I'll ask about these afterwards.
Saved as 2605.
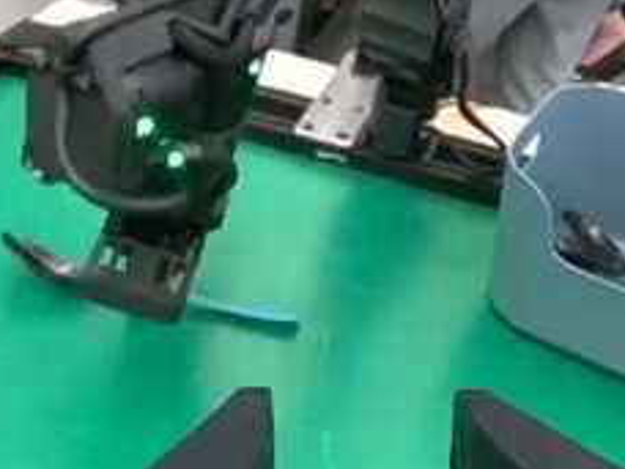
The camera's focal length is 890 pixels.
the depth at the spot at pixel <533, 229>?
About 55.0 centimeters.
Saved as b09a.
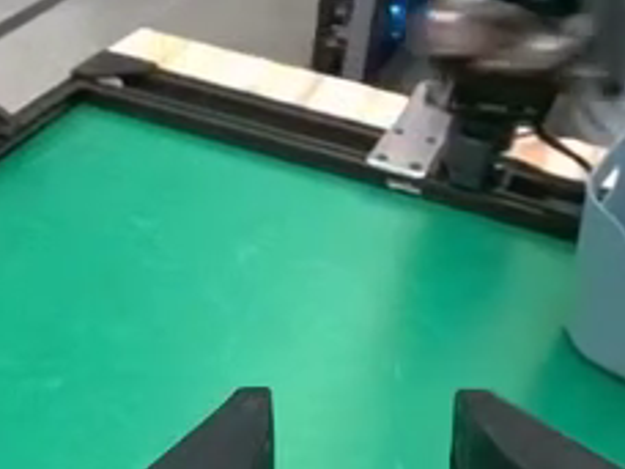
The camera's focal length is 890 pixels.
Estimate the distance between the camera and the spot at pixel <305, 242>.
The spot at pixel <305, 242> sits about 67.6 centimeters away.
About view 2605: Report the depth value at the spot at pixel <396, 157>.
Maybe 74.5 centimeters.
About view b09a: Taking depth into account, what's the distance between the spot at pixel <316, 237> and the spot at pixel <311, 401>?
roughly 17.5 centimeters
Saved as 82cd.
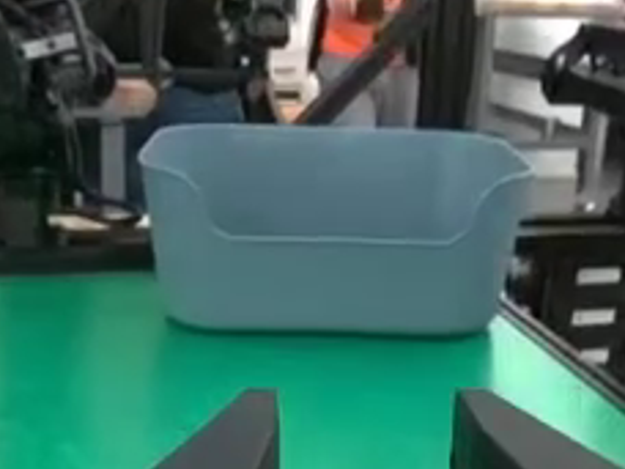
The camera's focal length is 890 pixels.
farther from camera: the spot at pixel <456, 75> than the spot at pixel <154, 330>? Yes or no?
yes
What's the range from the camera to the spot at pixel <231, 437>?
8.9 centimeters from the camera.
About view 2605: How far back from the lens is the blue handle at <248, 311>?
The camera is 57.7 centimeters from the blue handle at <248, 311>.
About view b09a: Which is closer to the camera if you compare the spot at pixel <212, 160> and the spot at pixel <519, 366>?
The spot at pixel <519, 366>.
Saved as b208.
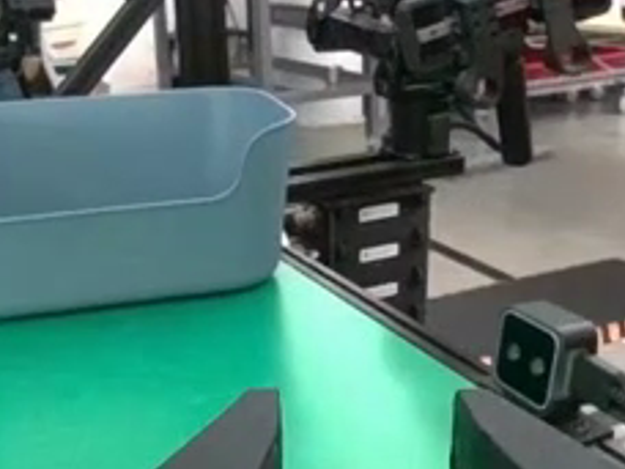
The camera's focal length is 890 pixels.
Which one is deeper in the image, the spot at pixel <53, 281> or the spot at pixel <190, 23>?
The more distant is the spot at pixel <190, 23>.
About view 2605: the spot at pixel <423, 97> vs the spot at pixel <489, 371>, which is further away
The spot at pixel <423, 97> is further.
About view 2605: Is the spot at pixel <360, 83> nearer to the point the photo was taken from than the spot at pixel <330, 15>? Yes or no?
yes
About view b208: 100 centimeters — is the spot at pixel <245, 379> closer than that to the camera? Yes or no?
yes
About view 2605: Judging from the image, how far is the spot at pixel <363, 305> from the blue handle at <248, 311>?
Roughly 8.2 centimeters.
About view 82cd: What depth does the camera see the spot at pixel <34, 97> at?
Close to 61.2 centimeters.
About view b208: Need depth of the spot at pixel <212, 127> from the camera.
Estimated at 73.4 centimeters.
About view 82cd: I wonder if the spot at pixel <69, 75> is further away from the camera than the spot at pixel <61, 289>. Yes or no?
no
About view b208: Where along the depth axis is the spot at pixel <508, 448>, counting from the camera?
It's roughly 8.6 centimeters from the lens.
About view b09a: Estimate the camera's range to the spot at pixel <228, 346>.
Depth: 56.8 centimeters.
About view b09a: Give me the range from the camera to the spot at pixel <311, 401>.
The camera is 53.8 centimeters from the spot at pixel <311, 401>.
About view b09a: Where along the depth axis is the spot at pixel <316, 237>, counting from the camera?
The spot at pixel <316, 237> sits about 68.1 centimeters away.
